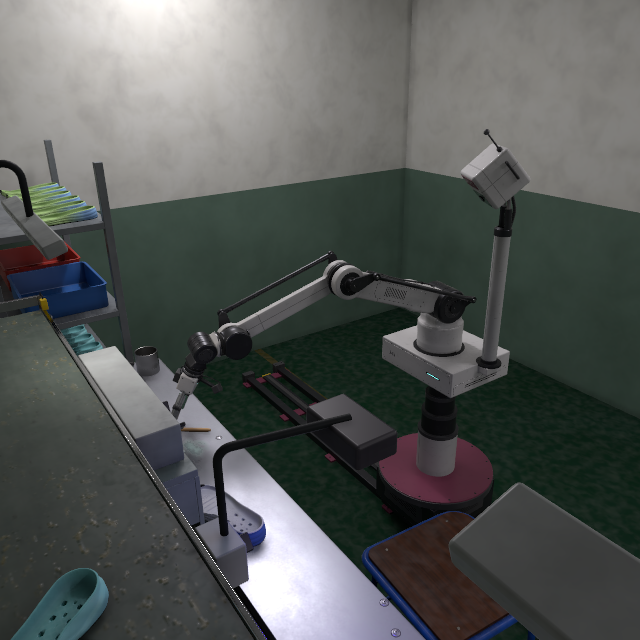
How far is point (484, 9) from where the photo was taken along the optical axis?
3461mm

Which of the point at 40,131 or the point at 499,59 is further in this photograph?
the point at 499,59

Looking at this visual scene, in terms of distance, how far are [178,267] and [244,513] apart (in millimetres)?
2322

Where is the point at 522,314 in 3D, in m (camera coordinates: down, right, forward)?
(-0.035, 1.281, 3.757)

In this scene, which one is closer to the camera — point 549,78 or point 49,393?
point 49,393

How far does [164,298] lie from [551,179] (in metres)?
2.359

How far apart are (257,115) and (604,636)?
3517 mm

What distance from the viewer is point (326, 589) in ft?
4.292

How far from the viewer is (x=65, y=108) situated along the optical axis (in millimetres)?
2963

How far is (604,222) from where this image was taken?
315.6 cm

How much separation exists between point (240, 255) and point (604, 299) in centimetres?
215.9

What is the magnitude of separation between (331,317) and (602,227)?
1.938m

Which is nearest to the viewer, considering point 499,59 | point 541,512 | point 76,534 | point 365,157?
point 541,512

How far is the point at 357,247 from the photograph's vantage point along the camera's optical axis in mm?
4319

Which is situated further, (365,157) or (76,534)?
(365,157)

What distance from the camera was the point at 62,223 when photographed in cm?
222.1

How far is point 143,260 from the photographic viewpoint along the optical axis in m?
3.444

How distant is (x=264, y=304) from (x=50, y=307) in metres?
1.856

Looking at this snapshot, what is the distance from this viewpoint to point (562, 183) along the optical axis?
3.309 meters

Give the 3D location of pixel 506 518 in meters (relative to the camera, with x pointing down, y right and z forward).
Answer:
(0.159, 0.149, 0.475)

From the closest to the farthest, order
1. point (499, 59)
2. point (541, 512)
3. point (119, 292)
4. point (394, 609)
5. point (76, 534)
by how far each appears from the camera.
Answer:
point (541, 512)
point (76, 534)
point (394, 609)
point (119, 292)
point (499, 59)

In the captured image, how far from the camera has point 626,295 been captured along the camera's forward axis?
315.0 cm

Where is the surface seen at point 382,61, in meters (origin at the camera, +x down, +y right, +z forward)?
(-1.707, 0.413, 3.922)
